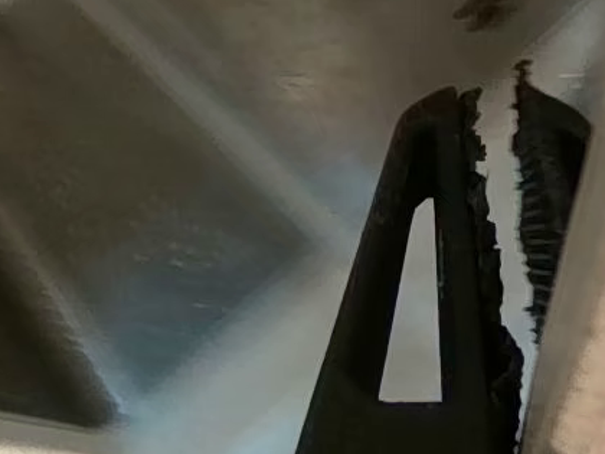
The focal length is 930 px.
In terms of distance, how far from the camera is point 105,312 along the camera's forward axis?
0.411m

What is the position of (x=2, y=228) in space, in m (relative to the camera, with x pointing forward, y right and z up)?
(0.426, -0.132, 0.000)

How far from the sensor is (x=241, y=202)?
41.3 cm

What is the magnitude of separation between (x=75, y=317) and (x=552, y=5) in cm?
25.2

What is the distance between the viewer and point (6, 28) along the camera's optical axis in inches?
17.80

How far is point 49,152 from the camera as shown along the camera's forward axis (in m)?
0.434

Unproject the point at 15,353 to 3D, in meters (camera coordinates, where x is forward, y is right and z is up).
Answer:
(0.372, -0.109, -0.048)

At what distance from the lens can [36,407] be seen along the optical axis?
354mm

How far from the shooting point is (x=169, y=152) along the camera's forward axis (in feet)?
1.391

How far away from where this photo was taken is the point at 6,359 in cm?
36.0

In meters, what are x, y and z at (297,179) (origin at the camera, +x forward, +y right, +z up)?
(0.411, -0.002, 0.021)

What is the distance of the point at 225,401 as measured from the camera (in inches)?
16.18

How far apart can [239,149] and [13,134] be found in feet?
0.350

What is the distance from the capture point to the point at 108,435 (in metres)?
0.388

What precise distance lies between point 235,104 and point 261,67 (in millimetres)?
21
